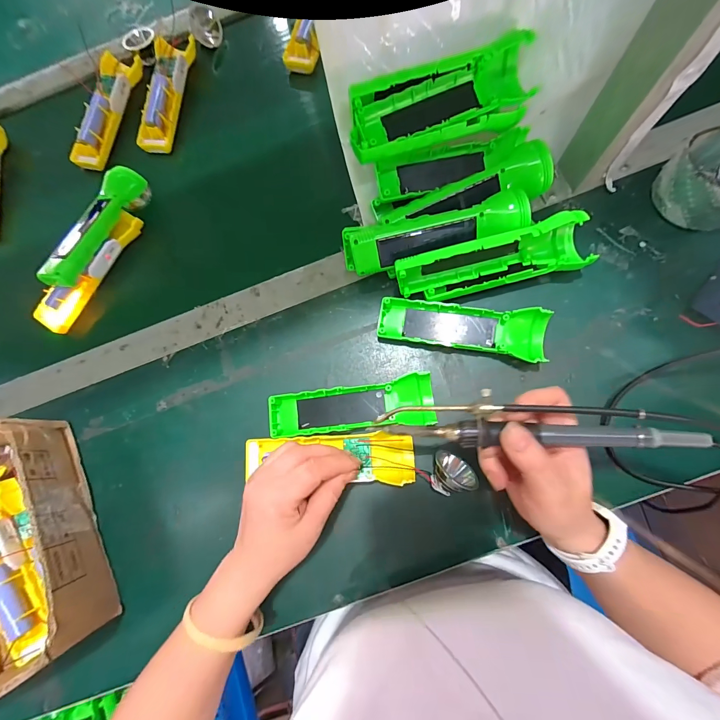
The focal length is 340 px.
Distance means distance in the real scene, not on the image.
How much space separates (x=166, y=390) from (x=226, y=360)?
0.238 ft

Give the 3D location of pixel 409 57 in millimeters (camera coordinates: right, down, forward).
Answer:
(48, -294, 328)

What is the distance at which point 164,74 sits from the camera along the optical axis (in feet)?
1.43

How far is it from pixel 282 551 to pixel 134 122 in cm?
54.0

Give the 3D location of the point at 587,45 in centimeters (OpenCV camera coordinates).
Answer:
(19.3, -26.8, 28.7)

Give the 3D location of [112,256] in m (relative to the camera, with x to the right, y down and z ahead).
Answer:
(-0.290, -0.121, 0.395)

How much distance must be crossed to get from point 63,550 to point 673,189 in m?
0.66

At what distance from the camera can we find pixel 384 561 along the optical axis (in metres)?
0.32

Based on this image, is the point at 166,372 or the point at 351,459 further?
the point at 166,372

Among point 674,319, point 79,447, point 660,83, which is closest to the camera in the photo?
point 660,83

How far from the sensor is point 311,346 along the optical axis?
1.197 ft

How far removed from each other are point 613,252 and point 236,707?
2.433 feet

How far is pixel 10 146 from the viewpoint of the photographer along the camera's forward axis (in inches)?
18.48

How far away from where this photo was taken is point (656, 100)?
26.5cm

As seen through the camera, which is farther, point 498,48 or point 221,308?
point 221,308

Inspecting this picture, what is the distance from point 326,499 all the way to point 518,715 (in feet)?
0.54

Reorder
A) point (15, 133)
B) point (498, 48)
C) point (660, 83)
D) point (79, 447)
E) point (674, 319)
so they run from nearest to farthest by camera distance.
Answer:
1. point (660, 83)
2. point (498, 48)
3. point (674, 319)
4. point (79, 447)
5. point (15, 133)

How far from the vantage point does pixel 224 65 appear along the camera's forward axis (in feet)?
1.62

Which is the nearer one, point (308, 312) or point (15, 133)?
point (308, 312)

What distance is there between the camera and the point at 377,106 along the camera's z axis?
1.038 ft

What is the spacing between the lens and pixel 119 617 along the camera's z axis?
32.8 cm

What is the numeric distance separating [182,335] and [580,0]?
47.3cm

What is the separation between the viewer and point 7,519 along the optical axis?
1.072 feet
